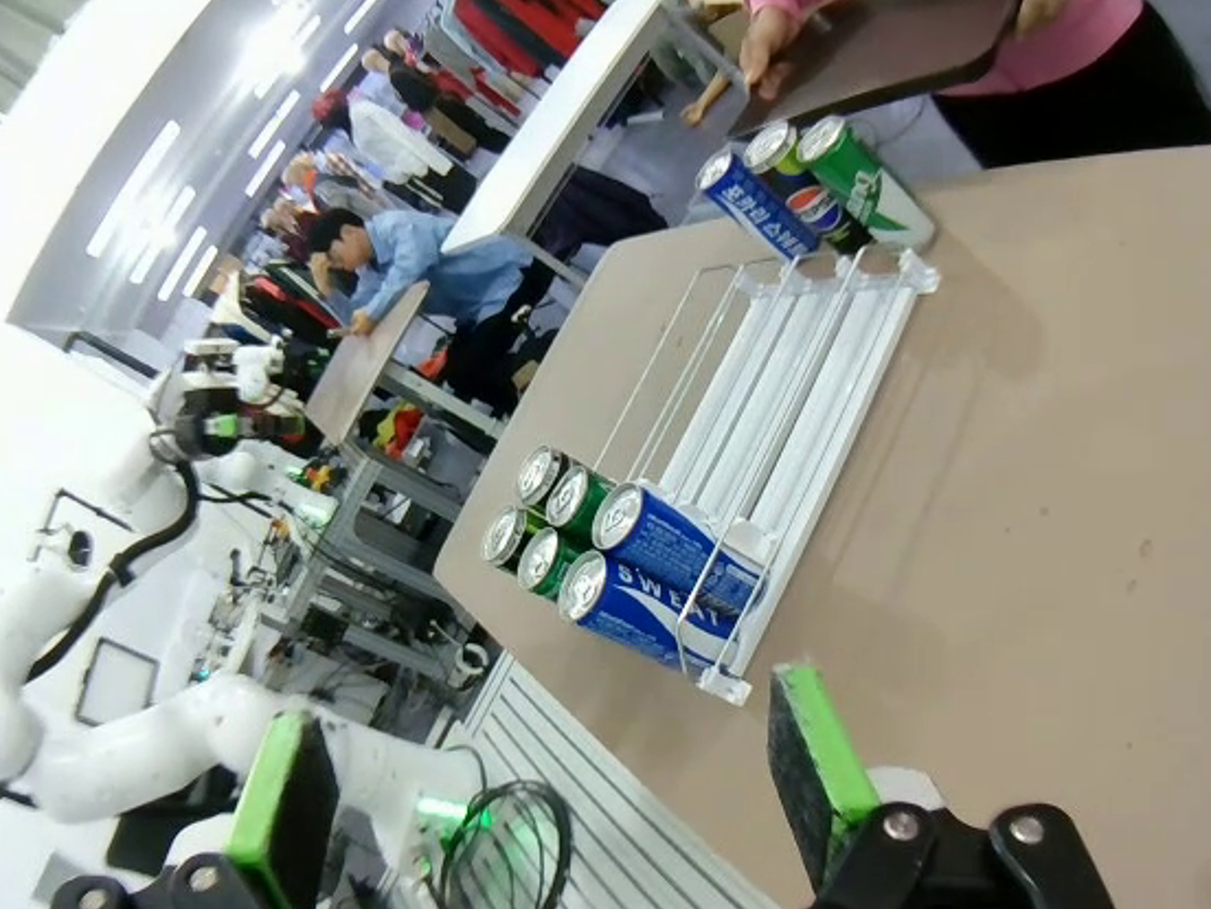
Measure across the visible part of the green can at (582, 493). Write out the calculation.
True size ≈ 5.2 cm
Opposite edges: (564, 531), (594, 472)
Size in pixels = √((594 − 564)² + (531 − 472)²) = 66 px
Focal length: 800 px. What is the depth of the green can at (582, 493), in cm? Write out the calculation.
Distance from the camera = focal length × true size ÷ size in pixels = 800 × 5.2 ÷ 66 = 63.0 cm
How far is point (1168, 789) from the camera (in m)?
0.302
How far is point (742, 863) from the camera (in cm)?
49.5
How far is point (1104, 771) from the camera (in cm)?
33.6
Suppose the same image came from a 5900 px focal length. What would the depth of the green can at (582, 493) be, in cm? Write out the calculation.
Distance from the camera = focal length × true size ÷ size in pixels = 5900 × 5.2 ÷ 66 = 464.8 cm
